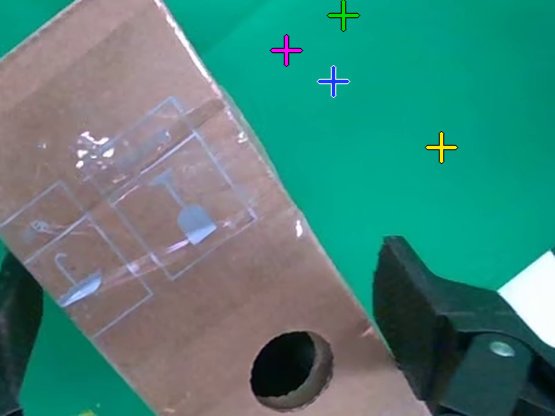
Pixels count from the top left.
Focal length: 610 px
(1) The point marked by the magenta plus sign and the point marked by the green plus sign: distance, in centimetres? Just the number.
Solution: 4.0
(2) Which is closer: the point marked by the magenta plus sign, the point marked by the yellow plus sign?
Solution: point marked by the magenta plus sign
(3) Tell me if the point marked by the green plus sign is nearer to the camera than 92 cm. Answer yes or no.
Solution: yes
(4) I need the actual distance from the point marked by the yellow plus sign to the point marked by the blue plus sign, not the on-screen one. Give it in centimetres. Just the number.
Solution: 9.6
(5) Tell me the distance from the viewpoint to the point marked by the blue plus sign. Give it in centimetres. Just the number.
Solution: 38.8
